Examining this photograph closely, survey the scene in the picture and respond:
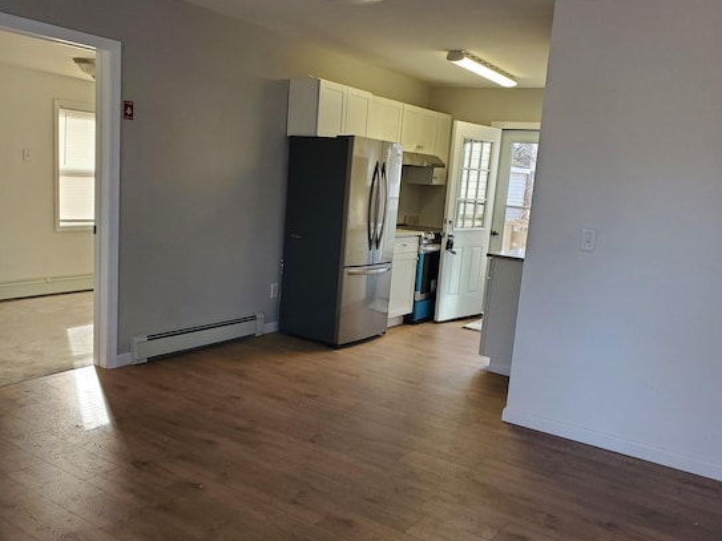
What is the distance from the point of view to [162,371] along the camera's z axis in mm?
4013

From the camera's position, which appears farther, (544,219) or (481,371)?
(481,371)

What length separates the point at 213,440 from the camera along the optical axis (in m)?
3.07

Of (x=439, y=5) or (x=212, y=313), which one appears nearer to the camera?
(x=439, y=5)

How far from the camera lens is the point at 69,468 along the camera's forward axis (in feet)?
8.76

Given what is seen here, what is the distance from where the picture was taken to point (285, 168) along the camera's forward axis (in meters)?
5.04

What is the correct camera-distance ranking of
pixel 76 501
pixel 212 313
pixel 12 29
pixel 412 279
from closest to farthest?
pixel 76 501 → pixel 12 29 → pixel 212 313 → pixel 412 279

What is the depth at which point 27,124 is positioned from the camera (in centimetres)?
585

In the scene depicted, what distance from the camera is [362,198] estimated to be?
4797mm

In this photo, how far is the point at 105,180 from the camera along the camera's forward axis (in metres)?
3.77

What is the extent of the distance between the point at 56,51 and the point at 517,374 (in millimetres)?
4449

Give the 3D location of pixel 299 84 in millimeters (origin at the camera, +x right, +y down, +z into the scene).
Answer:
(-511, -1551, 4873)

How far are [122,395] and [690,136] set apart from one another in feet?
11.5

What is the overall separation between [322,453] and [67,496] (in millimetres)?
1185

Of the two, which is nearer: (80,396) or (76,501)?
(76,501)

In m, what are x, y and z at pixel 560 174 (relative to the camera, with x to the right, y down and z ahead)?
(1.14, -0.55, 3.37)

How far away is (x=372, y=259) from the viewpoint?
16.6ft

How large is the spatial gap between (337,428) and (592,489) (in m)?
1.36

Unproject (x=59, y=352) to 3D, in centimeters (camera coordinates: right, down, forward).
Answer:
(-223, 61, 429)

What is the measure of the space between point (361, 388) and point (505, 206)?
3.39m

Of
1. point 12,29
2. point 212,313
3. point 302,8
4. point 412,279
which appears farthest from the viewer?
point 412,279

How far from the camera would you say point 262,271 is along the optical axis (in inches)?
198

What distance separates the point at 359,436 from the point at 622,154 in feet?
6.93
